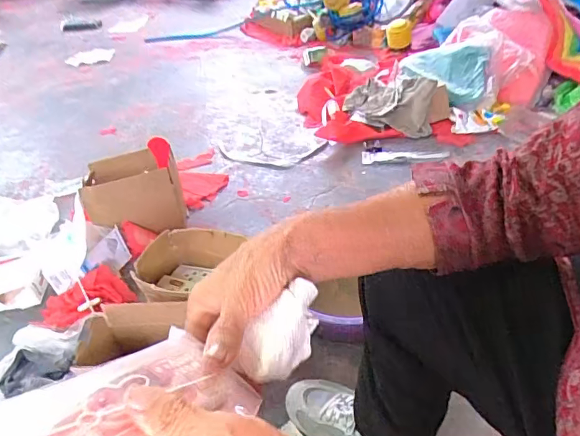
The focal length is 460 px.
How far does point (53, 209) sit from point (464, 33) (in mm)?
1493

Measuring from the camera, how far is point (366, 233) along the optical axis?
354 millimetres

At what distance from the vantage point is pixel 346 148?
4.408 feet

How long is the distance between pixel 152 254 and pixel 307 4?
157.6cm

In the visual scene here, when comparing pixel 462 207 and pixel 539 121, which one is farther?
pixel 539 121

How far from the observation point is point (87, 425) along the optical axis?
20.7 cm

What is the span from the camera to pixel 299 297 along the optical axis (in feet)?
1.04

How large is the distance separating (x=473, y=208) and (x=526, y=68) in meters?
1.37

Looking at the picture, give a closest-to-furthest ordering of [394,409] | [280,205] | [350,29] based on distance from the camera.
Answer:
[394,409], [280,205], [350,29]

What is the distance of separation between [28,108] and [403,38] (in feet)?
5.13

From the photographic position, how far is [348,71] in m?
1.68

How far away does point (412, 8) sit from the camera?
213.6 centimetres

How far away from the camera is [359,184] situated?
1.26 meters

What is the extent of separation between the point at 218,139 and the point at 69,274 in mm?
639

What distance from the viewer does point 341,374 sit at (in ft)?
2.58

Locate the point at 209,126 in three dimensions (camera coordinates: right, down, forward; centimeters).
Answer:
(-26.1, -29.6, 149.0)

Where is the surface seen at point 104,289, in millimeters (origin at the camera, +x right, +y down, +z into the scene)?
(-380, 147, 943)

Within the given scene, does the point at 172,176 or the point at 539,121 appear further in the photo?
the point at 539,121

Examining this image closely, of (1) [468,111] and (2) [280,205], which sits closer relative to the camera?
(2) [280,205]

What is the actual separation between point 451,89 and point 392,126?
9.11 inches

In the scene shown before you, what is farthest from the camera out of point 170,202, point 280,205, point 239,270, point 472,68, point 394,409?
point 472,68

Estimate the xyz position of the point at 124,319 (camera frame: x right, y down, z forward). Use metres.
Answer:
(-0.269, 0.165, 0.749)

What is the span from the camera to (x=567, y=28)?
162.1 centimetres
